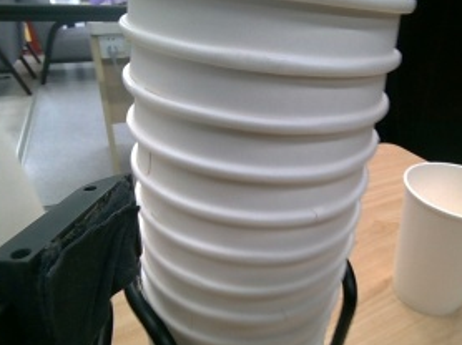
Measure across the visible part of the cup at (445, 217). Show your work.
True span ≈ 12.8 cm
Endpoints: (434, 315), (451, 165)
Apparent span = √((451 − 434)² + (315 − 165)²) = 151 px
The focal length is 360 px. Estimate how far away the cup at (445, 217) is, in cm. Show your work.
Depth = focal length × true span / apparent span = 360 × 12.8 / 151 = 30.5 cm
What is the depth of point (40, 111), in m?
2.46
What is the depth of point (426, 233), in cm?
26.9
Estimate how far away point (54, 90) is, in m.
2.88
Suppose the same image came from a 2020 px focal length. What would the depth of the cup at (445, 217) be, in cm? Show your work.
Depth = focal length × true span / apparent span = 2020 × 12.8 / 151 = 171.2 cm
